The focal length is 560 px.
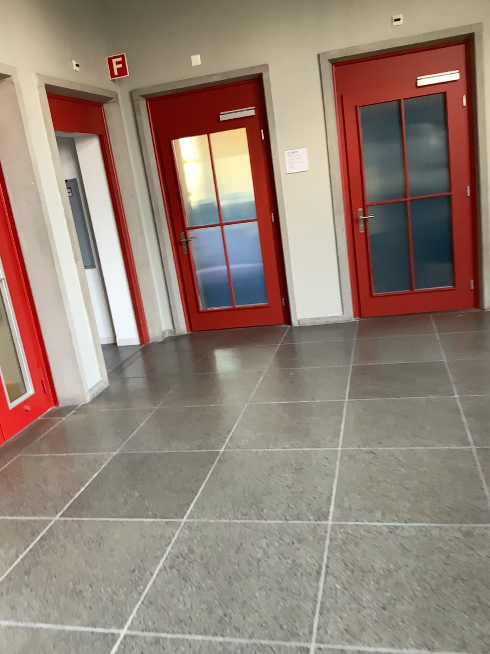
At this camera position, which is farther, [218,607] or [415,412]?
[415,412]

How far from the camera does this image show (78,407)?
4321mm

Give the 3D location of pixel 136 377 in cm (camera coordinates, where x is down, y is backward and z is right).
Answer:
(43, -480, -93)

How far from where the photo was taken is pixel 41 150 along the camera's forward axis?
407 centimetres

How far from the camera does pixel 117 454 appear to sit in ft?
11.3

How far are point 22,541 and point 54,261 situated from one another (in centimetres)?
217

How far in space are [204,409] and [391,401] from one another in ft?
4.19

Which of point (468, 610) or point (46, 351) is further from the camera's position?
point (46, 351)

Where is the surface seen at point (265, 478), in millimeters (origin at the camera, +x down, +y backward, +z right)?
(788, -2934, 106)

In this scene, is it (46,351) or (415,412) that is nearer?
(415,412)

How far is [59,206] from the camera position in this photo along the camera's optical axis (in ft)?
14.1

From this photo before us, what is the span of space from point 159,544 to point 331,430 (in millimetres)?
1288

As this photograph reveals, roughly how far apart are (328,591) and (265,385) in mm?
2232

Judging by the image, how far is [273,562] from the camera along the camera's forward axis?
7.47ft

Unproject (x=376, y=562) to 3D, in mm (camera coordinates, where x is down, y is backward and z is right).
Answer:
(921, -2198, 513)

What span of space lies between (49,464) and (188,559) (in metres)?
1.43

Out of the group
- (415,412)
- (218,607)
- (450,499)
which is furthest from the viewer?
(415,412)

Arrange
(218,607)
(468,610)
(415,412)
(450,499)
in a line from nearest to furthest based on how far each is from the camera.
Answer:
(468,610) < (218,607) < (450,499) < (415,412)

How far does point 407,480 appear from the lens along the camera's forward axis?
2.72 metres

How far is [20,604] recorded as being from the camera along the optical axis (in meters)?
2.26

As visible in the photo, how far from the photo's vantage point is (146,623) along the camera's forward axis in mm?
2060

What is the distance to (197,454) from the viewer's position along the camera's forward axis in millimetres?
3303

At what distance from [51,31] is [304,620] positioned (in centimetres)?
444
